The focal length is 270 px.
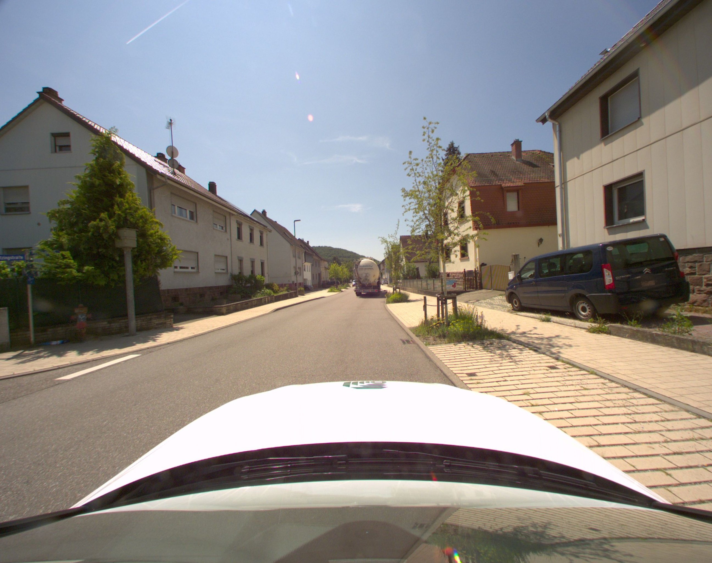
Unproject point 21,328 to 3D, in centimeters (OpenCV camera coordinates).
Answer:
(-887, 126, 695)

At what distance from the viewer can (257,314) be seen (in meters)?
14.0

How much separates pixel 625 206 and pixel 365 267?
62.8ft

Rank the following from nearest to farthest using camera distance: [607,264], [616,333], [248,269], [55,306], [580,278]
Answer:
[616,333]
[607,264]
[580,278]
[55,306]
[248,269]

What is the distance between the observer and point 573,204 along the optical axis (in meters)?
9.81

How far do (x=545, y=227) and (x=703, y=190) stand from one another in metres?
12.7

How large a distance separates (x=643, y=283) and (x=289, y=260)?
121ft

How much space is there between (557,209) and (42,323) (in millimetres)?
17258

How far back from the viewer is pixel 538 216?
1768cm

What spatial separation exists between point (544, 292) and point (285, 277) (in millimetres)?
35014

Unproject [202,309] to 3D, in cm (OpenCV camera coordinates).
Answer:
(-798, 150, 1344)

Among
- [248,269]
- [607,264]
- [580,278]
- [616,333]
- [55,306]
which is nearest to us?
[616,333]

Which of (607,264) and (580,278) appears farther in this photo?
(580,278)

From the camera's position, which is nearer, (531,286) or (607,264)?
(607,264)

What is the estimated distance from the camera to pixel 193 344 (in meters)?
7.14

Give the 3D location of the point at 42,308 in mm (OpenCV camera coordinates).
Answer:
(-8636, 752, 7229)

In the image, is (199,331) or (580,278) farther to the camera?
(199,331)

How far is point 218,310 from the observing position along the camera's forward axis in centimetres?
1344

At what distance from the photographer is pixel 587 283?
21.0 feet

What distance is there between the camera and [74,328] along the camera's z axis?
7557mm

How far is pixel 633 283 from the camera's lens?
5.95 metres

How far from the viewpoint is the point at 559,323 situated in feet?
23.5

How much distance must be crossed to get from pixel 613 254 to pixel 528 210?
44.8ft
